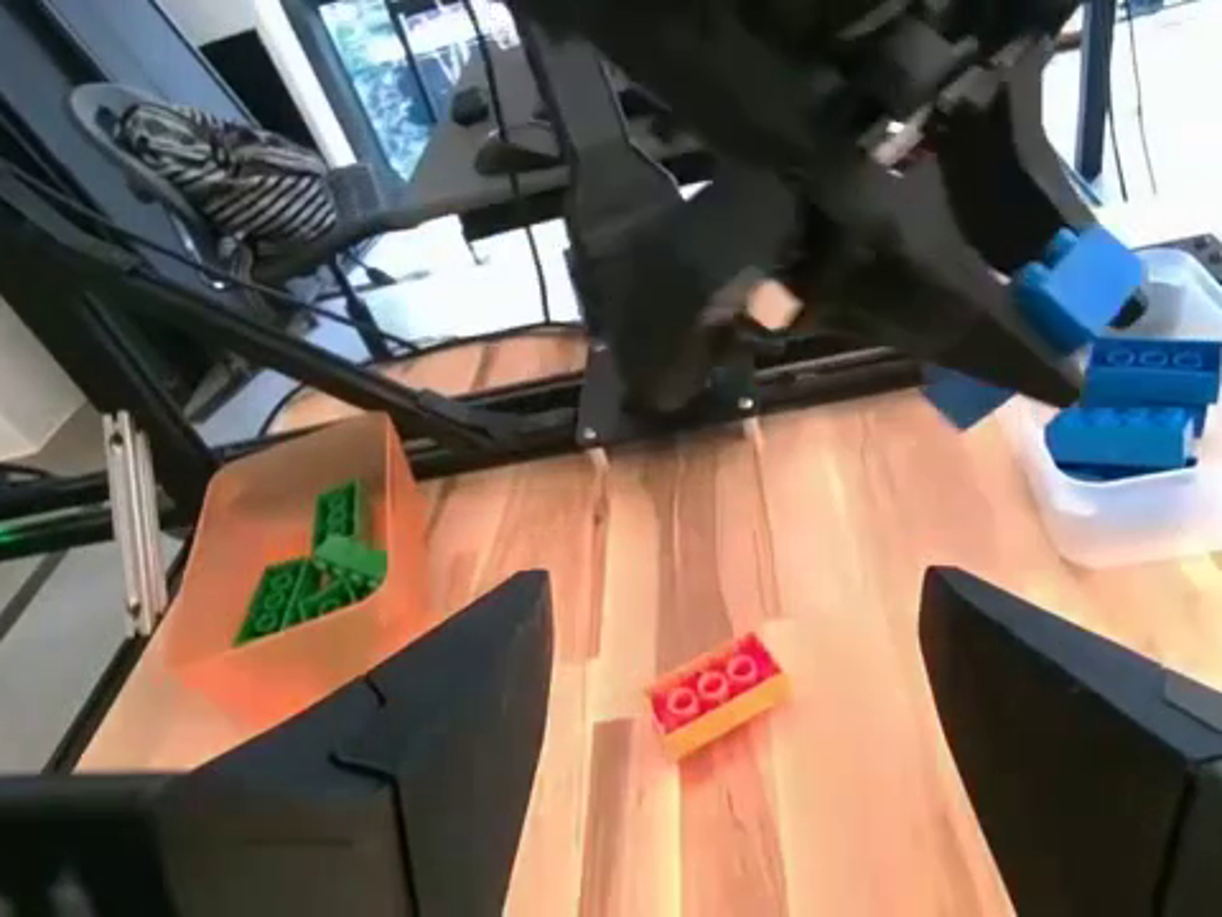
Query: If a grasp were aimed at the exact centre of this view, on which side of the orange tray @ [263, 678] would the gripper close, right or left?
Result: right
Query: If a robot that mixes up left and right were told to grab the one on the right in this view, which of the green block @ [337, 510] or the orange block @ [721, 689] would it grab?
Result: the green block
Query: A horizontal line sweeps down the photo from the top edge. Which of the blue block @ [1113, 436] or the orange block @ [721, 689] does it touch first?
Result: the blue block
Query: Taking max over x of the image's centre point and the orange tray @ [263, 678], which would be picked, the centre or the object?
Result: the centre
Query: Rebuilding this photo as paper cutout layers, should the orange block @ [721, 689] be placed in front of the green block @ [337, 510]?
Result: yes
Query: If the image were wrongly displayed as its mirror image, which way would one look from the orange block @ [721, 689] to find the blue block @ [1113, 436], left or right?
Result: left
